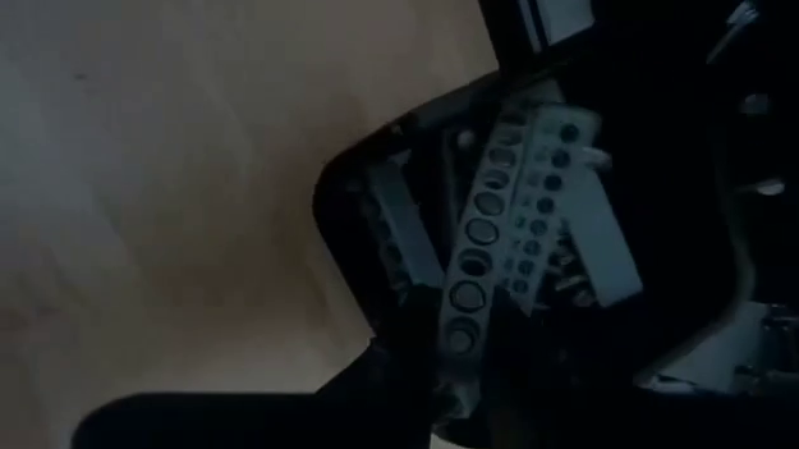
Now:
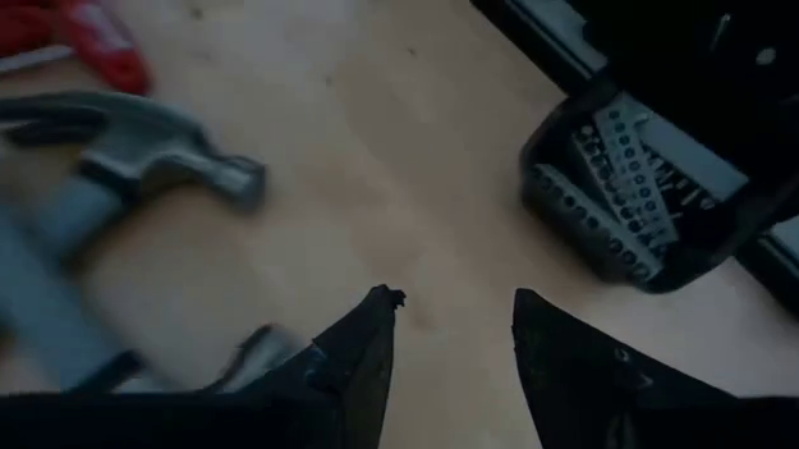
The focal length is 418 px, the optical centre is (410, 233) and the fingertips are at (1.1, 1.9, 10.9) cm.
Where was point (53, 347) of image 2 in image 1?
out of view
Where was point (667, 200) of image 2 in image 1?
[544, 285]
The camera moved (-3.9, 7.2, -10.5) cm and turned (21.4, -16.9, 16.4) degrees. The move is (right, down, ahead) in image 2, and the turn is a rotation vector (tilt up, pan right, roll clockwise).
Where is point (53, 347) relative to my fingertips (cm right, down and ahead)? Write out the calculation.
Match in image 1: out of view, so can't triangulate
Estimated depth ~ 13.4 cm
Right of the camera ~ -11.6 cm
Down from the camera ~ 3.7 cm
Offset = (right, down, depth) - fingertips = (-11.6, 3.7, 13.4) - (1.1, 1.9, 10.9) = (-12.7, 1.8, 2.5) cm
Would the fingertips close on that exact spot? no
